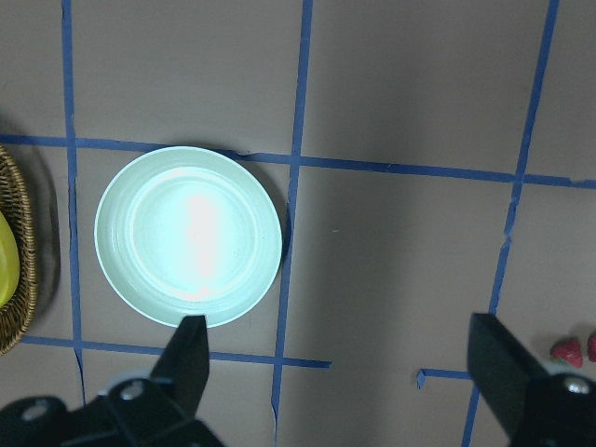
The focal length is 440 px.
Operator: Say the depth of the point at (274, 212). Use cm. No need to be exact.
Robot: 45 cm.
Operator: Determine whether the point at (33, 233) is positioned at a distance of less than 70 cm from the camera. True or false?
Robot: True
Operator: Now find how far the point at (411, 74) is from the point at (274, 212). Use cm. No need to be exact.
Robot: Just about 20 cm.
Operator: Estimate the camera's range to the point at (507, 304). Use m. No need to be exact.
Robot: About 0.49 m.
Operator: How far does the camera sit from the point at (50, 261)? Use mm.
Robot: That's 488 mm.
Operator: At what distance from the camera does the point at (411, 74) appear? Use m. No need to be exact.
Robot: It's roughly 0.44 m from the lens.
